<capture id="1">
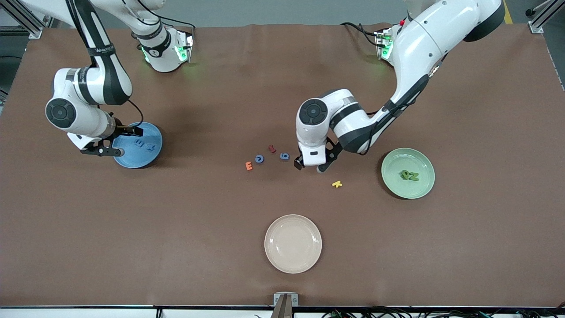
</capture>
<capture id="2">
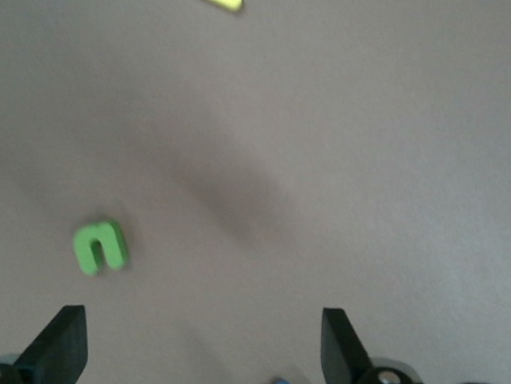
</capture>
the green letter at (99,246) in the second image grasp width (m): 0.025
